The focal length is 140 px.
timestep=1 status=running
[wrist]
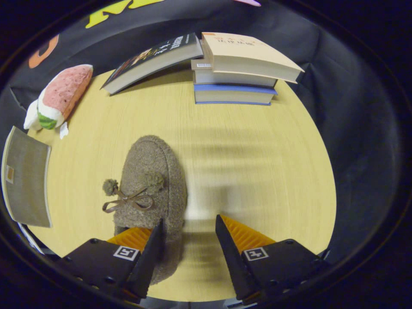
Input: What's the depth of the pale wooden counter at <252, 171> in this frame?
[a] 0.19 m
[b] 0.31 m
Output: [a] 0.19 m
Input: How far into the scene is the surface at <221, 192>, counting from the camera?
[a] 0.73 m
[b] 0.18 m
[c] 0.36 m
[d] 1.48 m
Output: [b] 0.18 m
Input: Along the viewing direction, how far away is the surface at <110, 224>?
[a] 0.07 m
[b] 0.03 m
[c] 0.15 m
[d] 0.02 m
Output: [c] 0.15 m
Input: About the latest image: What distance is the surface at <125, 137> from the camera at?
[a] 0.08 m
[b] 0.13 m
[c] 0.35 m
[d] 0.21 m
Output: [d] 0.21 m
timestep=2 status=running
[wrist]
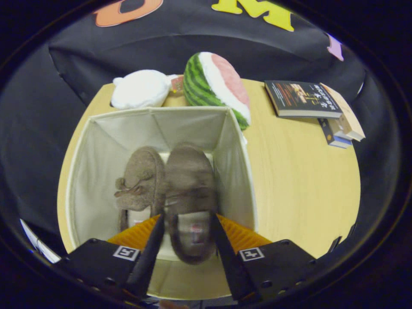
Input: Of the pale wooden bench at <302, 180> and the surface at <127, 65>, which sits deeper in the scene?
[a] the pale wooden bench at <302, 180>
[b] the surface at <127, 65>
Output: [b] the surface at <127, 65>
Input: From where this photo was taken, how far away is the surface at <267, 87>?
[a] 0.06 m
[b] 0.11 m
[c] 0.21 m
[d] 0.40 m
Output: [d] 0.40 m
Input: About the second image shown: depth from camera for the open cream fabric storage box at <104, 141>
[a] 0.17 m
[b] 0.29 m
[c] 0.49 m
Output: [a] 0.17 m
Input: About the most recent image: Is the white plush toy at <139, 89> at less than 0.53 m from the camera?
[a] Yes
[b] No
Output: [a] Yes
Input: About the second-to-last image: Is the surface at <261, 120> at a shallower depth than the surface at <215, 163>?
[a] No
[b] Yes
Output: [a] No
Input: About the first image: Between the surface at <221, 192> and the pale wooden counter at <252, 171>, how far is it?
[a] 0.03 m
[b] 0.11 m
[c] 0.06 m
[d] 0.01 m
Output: [c] 0.06 m
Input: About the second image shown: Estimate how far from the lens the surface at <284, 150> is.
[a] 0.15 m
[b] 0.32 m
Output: [b] 0.32 m
